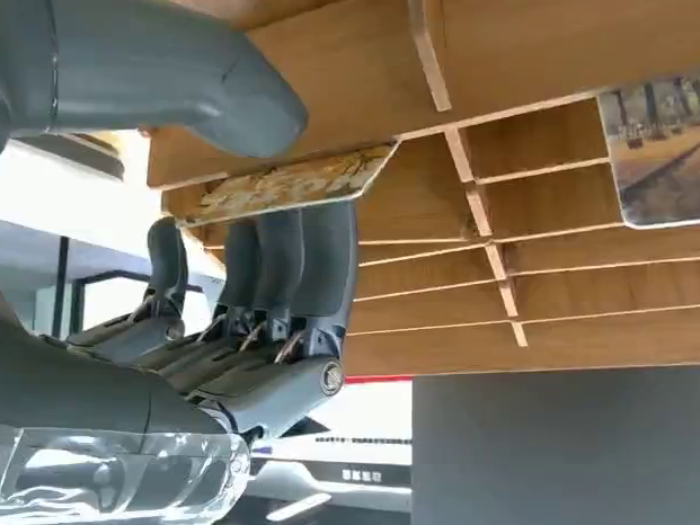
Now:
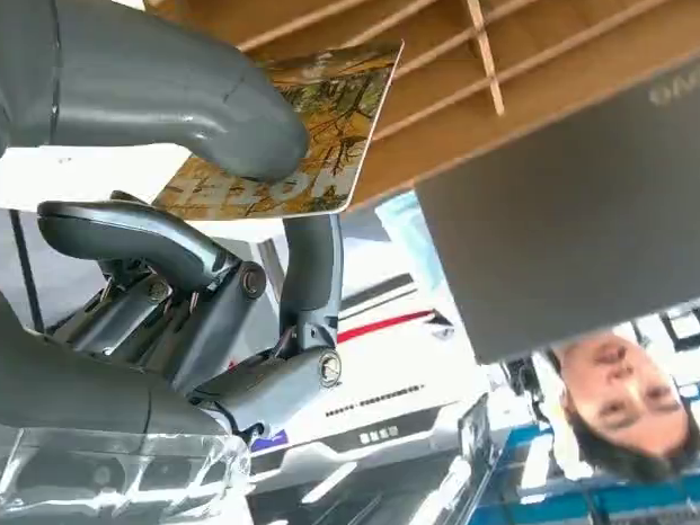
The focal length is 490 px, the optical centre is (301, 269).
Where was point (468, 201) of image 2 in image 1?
[459, 383]
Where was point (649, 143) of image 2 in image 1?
[672, 398]
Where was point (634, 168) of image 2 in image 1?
[645, 419]
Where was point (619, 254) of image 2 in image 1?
[600, 509]
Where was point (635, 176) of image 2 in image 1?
[644, 429]
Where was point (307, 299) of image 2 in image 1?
moved
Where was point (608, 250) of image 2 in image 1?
[589, 500]
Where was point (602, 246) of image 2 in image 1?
[584, 492]
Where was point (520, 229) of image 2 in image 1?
[503, 436]
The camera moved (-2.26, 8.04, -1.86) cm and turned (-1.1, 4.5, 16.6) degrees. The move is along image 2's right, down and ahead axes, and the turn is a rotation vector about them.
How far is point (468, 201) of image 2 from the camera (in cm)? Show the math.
In image 1: (459, 383)
Lens distortion: small
With the camera's turn undone = (459, 383) rotated by (1.1, -4.5, -16.6) degrees = (441, 328)
Parallax in y = 328 - 201 = 127 px
Pixels from centre = 328 - 269 = 59 px
Depth = (focal length * move down - pixels from centre * move ahead) / parallax = (490 * 8.04 - 59 * (-1.86)) / 127 = (3939.6 - (-109.74)) / 127 = 4049.34 / 127 = 31.9 cm
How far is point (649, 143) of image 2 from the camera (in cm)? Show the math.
In image 1: (672, 398)
Lens distortion: small
With the camera's turn undone = (672, 398) rotated by (1.1, -4.5, -16.6) degrees = (633, 282)
Parallax in y = 282 - 143 = 139 px
Pixels from centre = 282 - 269 = 13 px
Depth = (focal length * move down - pixels from centre * move ahead) / parallax = (490 * 8.04 - 13 * (-1.86)) / 139 = (3939.6 - (-24.18)) / 139 = 3963.78 / 139 = 28.5 cm
